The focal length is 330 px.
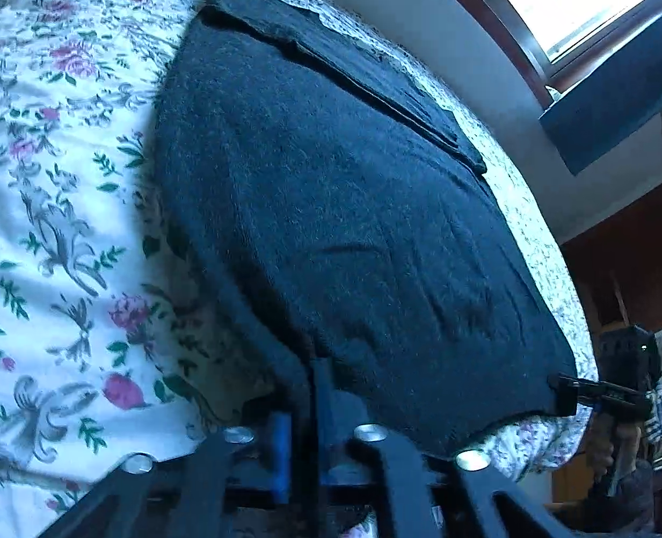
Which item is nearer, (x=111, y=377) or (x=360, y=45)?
(x=111, y=377)

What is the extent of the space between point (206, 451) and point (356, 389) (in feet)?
0.258

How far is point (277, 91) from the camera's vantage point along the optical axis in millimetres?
218

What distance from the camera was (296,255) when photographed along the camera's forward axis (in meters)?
0.146

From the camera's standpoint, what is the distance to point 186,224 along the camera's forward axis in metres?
0.111

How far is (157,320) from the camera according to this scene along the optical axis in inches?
3.82

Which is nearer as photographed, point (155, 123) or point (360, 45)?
point (155, 123)

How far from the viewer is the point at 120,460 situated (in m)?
0.068

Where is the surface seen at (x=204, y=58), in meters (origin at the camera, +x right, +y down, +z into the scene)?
(-0.086, -0.153, 0.189)

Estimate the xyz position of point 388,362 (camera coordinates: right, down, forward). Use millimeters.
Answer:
(28, 44, 152)

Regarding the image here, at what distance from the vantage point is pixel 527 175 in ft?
4.511

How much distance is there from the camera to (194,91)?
0.161 m

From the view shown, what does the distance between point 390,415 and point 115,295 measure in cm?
12.3

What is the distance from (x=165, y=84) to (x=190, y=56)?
0.047m

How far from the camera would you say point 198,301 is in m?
0.110

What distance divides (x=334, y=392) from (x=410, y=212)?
17.5 centimetres

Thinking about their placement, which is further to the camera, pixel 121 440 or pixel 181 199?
pixel 181 199

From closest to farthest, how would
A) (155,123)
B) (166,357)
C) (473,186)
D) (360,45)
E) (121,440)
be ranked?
1. (121,440)
2. (166,357)
3. (155,123)
4. (473,186)
5. (360,45)

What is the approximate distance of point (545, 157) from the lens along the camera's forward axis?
4.174 feet

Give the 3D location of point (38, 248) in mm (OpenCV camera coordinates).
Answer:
(-95, -9, 77)

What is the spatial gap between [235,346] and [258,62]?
236 millimetres

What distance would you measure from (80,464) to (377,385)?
121mm

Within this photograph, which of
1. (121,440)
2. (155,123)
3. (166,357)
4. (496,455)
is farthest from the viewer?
(496,455)
